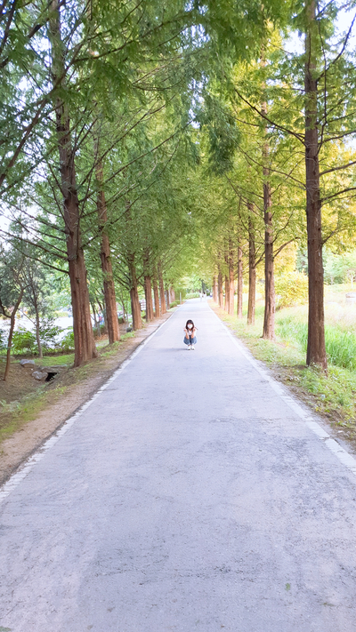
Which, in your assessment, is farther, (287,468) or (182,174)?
(182,174)

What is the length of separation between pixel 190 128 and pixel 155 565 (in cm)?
954

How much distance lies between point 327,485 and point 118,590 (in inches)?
92.4

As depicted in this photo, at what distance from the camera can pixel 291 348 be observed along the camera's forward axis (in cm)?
1462

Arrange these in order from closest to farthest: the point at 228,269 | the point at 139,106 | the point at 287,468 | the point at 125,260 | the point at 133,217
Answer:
the point at 287,468, the point at 139,106, the point at 133,217, the point at 125,260, the point at 228,269

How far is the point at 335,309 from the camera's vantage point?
23875 mm

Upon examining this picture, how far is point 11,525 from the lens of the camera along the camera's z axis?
3.92 meters

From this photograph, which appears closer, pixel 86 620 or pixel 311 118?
pixel 86 620

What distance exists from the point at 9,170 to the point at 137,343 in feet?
42.4

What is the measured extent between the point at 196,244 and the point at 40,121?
2607 centimetres

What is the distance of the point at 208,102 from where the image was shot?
9312 mm

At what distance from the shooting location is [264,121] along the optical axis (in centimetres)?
1062

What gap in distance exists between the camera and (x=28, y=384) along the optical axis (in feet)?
54.9

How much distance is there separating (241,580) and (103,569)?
0.98m

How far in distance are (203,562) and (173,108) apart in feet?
35.6

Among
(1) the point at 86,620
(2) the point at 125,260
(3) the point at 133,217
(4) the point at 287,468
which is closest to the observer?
(1) the point at 86,620

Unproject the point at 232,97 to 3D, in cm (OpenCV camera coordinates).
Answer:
(128, -514, 1062)

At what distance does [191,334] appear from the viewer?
15789mm

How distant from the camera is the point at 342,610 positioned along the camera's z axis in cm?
275

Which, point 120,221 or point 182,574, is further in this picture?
point 120,221

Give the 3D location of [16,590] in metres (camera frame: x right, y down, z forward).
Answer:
(-1.09, 1.86, 3.05)

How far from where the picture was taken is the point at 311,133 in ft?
33.7

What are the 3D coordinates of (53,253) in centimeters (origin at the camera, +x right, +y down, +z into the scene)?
(-362, -182, 1318)
